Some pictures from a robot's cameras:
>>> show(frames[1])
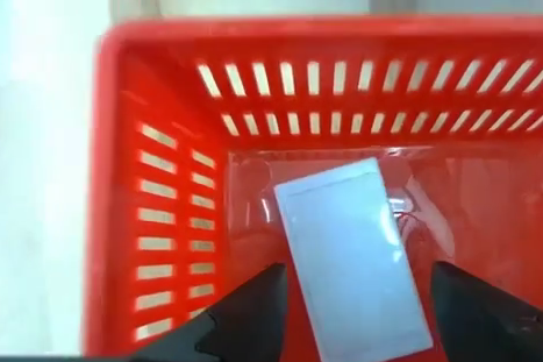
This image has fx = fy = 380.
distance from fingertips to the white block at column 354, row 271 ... 0.3 centimetres
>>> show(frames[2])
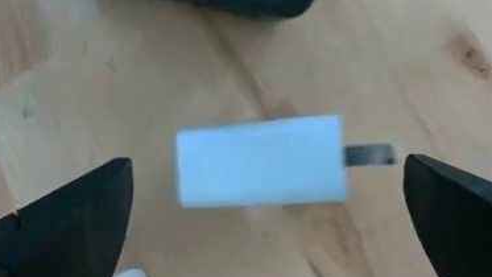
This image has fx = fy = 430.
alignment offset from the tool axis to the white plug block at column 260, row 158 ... 0.4 centimetres to the left, then 0.1 centimetres up
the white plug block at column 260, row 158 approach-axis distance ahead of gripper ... 1.0 centimetres
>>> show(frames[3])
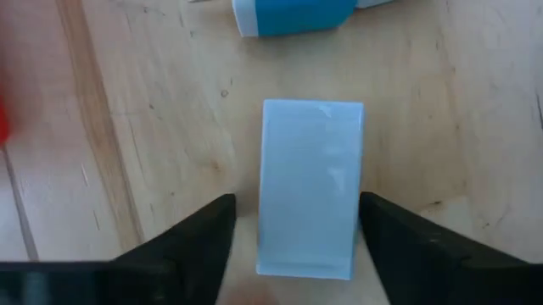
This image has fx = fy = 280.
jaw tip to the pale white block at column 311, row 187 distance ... 2.7 centimetres
